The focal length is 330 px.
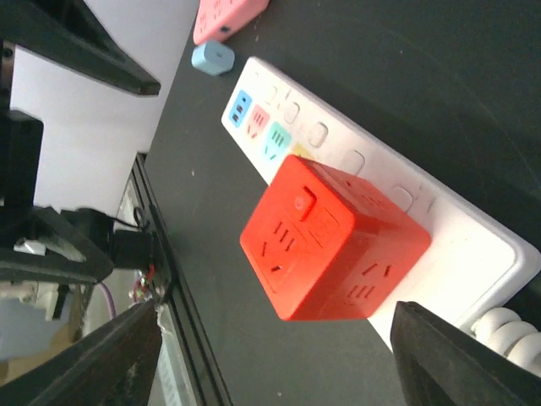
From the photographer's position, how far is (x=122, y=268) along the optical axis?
1.653ft

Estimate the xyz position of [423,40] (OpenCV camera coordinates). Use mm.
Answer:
(102, -106, 212)

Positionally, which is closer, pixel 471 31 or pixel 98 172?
pixel 471 31

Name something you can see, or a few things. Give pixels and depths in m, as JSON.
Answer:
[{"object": "plug", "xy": [334, 255], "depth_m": 0.129}, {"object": "strip", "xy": [473, 229], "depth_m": 0.143}]

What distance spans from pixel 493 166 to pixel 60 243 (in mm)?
230

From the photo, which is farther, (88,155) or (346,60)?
(88,155)

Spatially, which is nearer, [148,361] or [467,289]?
[148,361]

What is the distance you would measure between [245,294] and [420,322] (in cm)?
26.1

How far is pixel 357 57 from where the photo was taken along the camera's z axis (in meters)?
0.258

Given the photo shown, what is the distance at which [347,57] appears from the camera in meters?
0.266

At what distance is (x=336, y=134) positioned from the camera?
0.220m

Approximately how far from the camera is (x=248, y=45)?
0.407 metres

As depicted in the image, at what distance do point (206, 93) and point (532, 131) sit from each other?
419mm

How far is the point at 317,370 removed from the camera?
0.781 feet

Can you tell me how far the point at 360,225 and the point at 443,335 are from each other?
6.0 cm

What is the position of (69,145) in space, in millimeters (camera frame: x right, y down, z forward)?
(-417, -123, 692)

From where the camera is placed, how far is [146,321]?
0.088 m

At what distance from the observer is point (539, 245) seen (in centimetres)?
14.8
